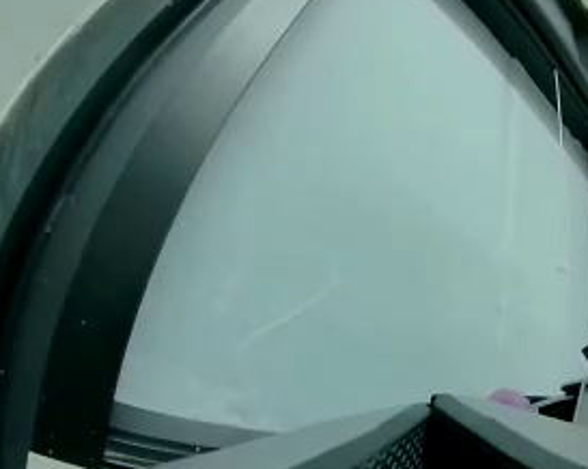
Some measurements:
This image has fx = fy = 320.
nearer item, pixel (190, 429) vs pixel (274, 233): Pixel (190, 429).
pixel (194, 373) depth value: 23.1 centimetres.
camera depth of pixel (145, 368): 22.0 centimetres.
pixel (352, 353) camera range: 27.9 centimetres.
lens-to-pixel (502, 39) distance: 50.4 centimetres.
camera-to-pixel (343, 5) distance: 36.1 centimetres.
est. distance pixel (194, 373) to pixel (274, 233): 12.1 centimetres.
